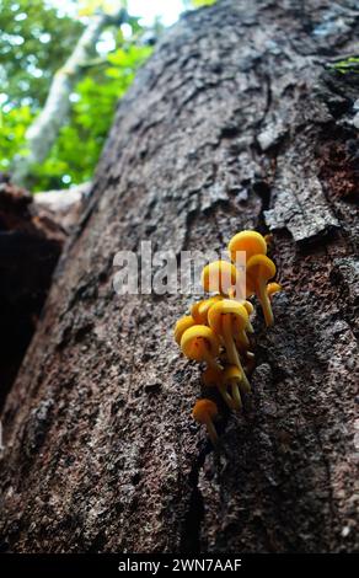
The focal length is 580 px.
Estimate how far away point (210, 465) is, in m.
0.22
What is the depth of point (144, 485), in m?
0.23
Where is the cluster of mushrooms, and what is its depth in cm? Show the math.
Position in the image: (226, 325)
Endpoints: (212, 440), (248, 231)
Size in pixels = √((248 - 212)² + (440 - 231)²) = 212 px
Physical size ≈ 8.1 cm
Depth = focal length · physical size / size in pixels = 580 · 8.1 / 212 = 22.2 cm
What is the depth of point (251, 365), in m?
0.23
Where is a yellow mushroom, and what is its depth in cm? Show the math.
Position in the image: (226, 327)
Endpoints: (224, 299), (247, 386)
Size in pixels = √((247 - 224)² + (386 - 299)²) = 90 px
Physical size ≈ 3.3 cm
Depth = focal length · physical size / size in pixels = 580 · 3.3 / 90 = 21.3 cm
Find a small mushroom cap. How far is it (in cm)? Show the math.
Position in the image: (226, 310)
Endpoints: (208, 317), (246, 311)
Size in pixels = √((246 - 208)² + (317 - 311)²) = 38 px
Physical size ≈ 1.4 cm
Depth = focal length · physical size / size in pixels = 580 · 1.4 / 38 = 21.4 cm
